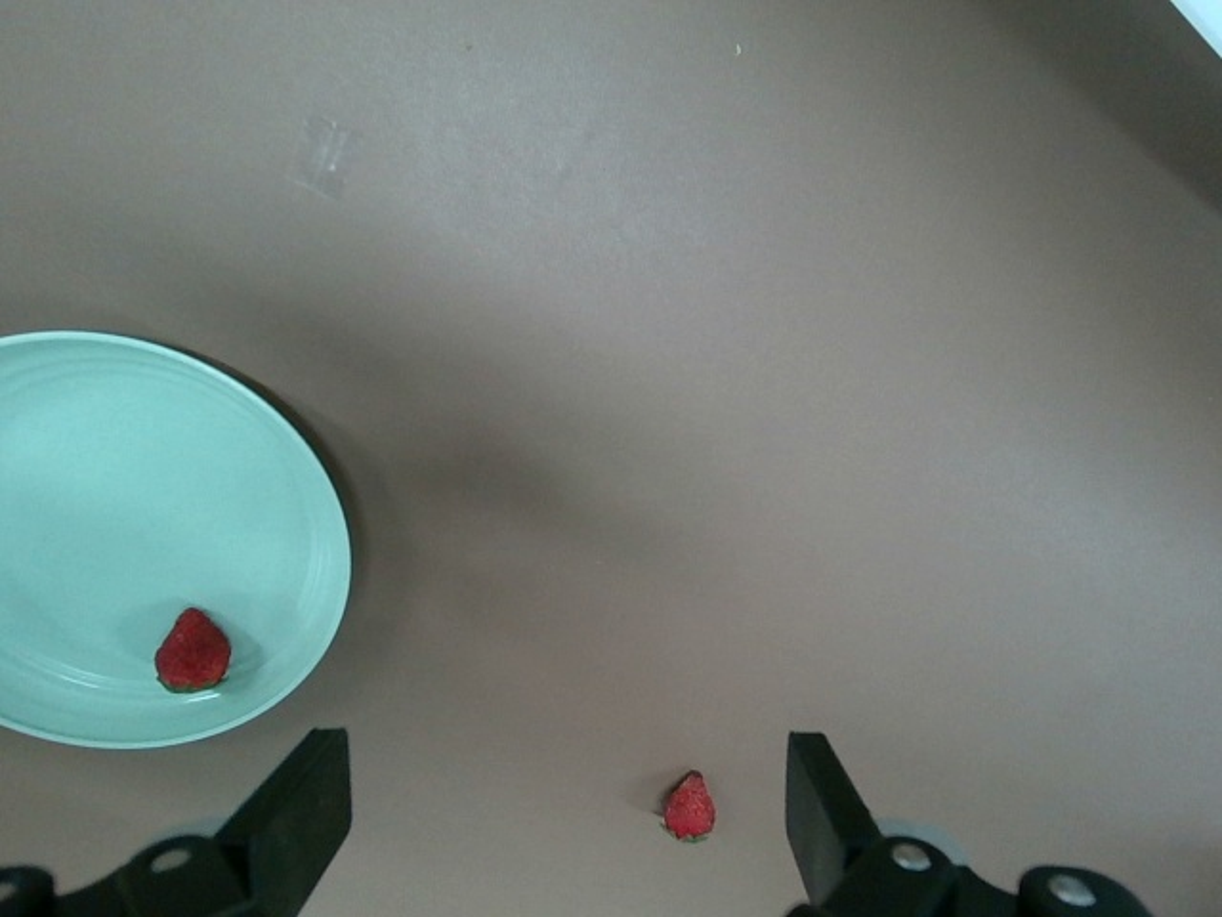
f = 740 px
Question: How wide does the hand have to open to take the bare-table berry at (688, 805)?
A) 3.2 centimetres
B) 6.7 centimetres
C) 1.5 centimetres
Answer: A)

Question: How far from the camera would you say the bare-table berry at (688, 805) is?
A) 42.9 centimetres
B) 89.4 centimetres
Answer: A)

